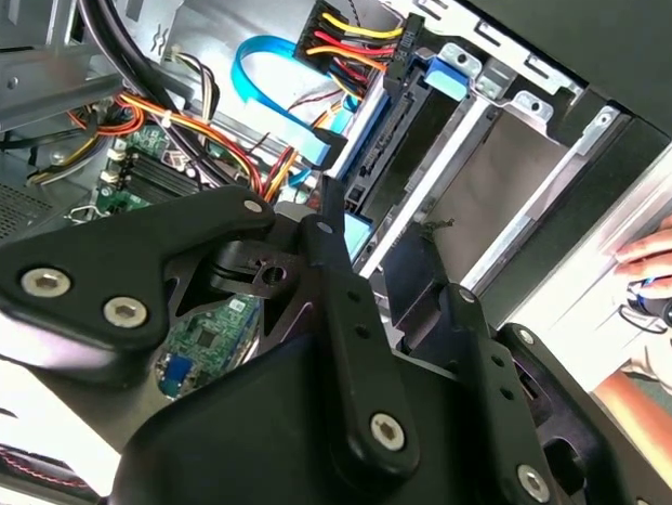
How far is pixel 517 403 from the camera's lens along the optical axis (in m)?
0.084

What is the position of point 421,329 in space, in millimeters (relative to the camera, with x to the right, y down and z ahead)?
(26, 23, 129)

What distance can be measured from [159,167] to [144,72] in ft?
0.384

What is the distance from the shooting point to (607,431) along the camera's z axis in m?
0.093

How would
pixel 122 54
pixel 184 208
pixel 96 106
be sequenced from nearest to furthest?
pixel 184 208
pixel 122 54
pixel 96 106

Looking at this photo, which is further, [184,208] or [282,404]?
[184,208]

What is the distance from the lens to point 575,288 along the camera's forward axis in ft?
1.292

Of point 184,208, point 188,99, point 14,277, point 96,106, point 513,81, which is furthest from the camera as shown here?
point 188,99

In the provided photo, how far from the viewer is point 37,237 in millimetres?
70

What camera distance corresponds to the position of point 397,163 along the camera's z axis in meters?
0.189

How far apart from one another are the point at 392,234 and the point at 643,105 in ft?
0.357

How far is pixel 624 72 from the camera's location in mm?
147

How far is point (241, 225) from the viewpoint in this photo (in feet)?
0.334

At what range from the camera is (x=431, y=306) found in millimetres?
126

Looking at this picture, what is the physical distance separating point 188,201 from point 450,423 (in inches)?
2.89

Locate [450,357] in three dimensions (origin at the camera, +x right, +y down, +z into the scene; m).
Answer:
(0.028, 0.025, 0.103)

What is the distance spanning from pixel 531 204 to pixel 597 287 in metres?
0.270

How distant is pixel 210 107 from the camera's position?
10.54 inches

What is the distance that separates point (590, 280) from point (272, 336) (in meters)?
0.375

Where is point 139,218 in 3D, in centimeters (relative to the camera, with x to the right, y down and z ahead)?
(-4.0, -0.7, 8.6)

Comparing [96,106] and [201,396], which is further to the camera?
[96,106]

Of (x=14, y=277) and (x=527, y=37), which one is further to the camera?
(x=527, y=37)

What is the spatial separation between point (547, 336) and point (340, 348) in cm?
41.1
